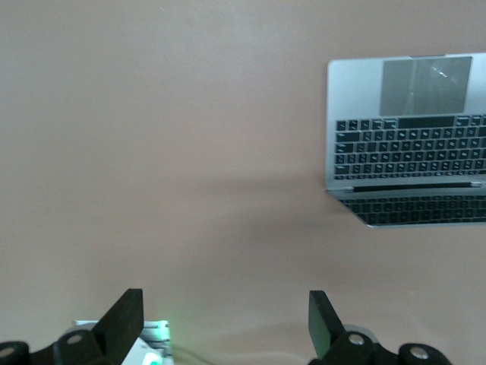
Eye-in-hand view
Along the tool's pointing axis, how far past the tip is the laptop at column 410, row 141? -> Around 13.0 in forward.
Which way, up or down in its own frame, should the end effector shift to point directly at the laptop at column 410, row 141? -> Move the gripper up.
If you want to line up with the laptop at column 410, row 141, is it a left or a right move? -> Looks like right.
